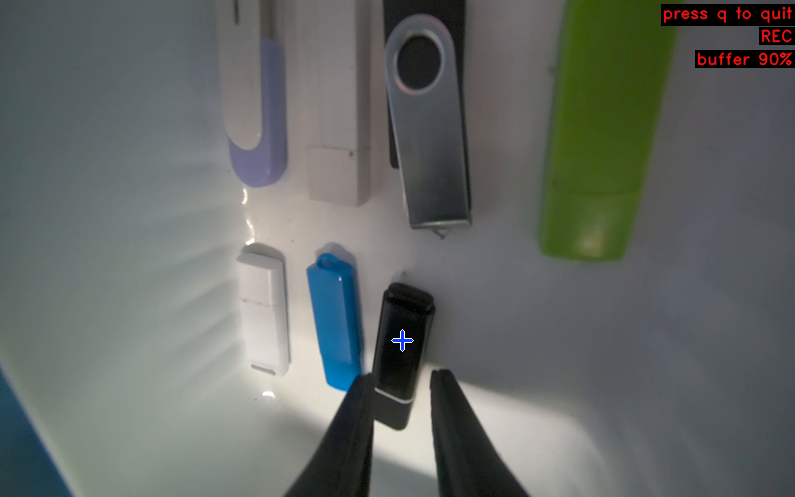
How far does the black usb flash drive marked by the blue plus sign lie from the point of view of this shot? I'd estimate 3.6 inches.
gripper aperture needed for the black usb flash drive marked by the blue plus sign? Best guess: 0.6 inches.
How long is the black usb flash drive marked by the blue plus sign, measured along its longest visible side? It comes to about 2.1 inches.
